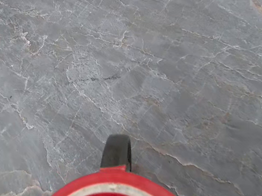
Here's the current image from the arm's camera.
Where along the depth axis is the point at (244, 111), counting from the camera?
Answer:
22.1cm
I need to know which of the point at (21, 29) and the point at (37, 142) is farther from the camera.
Answer:
the point at (21, 29)
Which of the point at (24, 191) and the point at (238, 113) is at the greater distance from the camera?
Answer:
the point at (238, 113)
From the viewpoint of this shot, is the point at (86, 138) under 50cm away?
Answer:
yes
Need depth of the point at (255, 190) from the camera.
Answer:
19.1cm
Please compute the straight-line distance between the point at (24, 191) and the point at (238, 113).
Answer:
18.4cm
